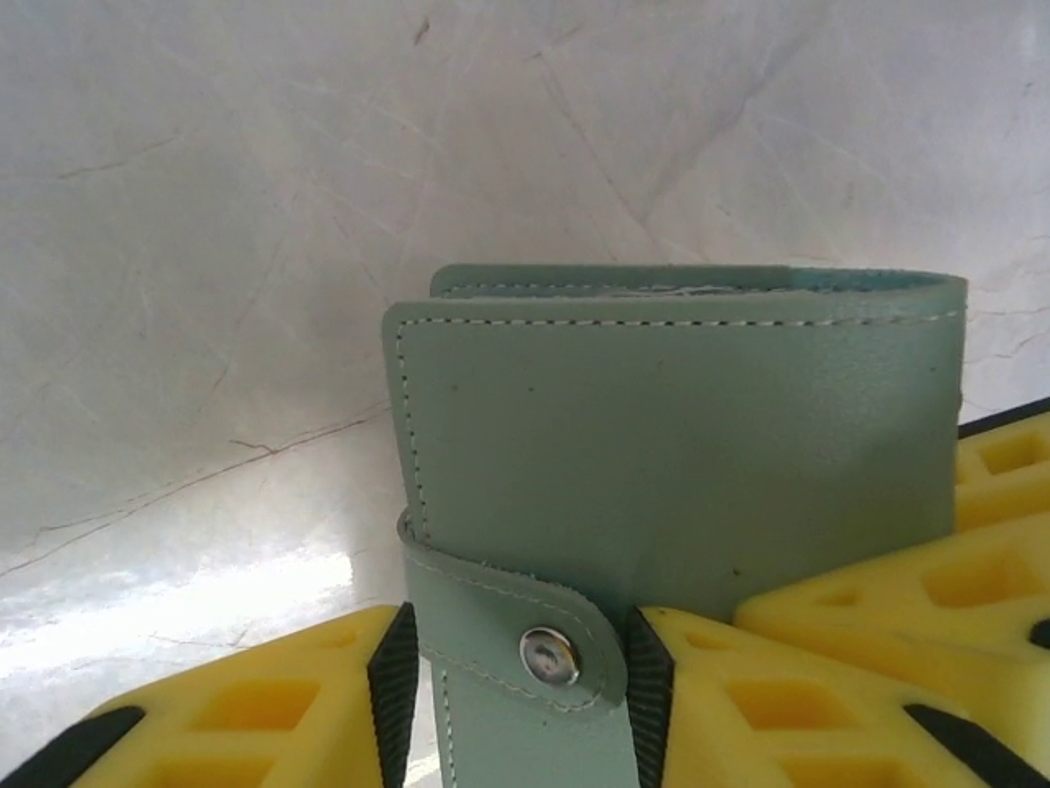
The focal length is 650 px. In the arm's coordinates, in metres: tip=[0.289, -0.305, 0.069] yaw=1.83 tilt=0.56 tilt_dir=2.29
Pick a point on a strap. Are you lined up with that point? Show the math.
Strap: at (493, 600)
Spot straight below the gripper: (521, 640)
Offset right in the picture ≈ -0.002 m
Offset up in the picture ≈ 0.005 m
Picture right, in the arm's axes = (cos(yaw), sin(yaw)) = (cos(1.83), sin(1.83)) = (-0.256, 0.967)
Picture up, in the arm's axes = (-sin(yaw), cos(yaw)) = (-0.967, -0.256)
Move = offset right × picture right + offset up × picture up = -0.002 × (-0.256, 0.967) + 0.005 × (-0.967, -0.256) = (-0.004, -0.003) m
Goal = tip + move = (0.289, -0.305) + (-0.004, -0.003) = (0.285, -0.308) m
Length of the move = √((-0.004)² + (-0.003)²) = 0.005 m
Lined up (within 0.02 m)? 0.005 < 0.02, so yes
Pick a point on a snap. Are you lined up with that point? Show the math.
Snap: at (548, 655)
Spot straight below the gripper: (521, 640)
Offset right in the picture ≈ 0.003 m
Offset up in the picture ≈ -0.002 m
Picture right, in the arm's axes = (cos(yaw), sin(yaw)) = (cos(1.83), sin(1.83)) = (-0.256, 0.967)
Picture up, in the arm's axes = (-sin(yaw), cos(yaw)) = (-0.967, -0.256)
Move = offset right × picture right + offset up × picture up = 0.003 × (-0.256, 0.967) + (-0.002) × (-0.967, -0.256) = (0.001, 0.003) m
Goal = tip + move = (0.289, -0.305) + (0.001, 0.003) = (0.290, -0.302) m
Length of the move = √(0.001² + 0.003²) = 0.003 m
Lined up (within 0.02 m)? 0.003 < 0.02, so yes
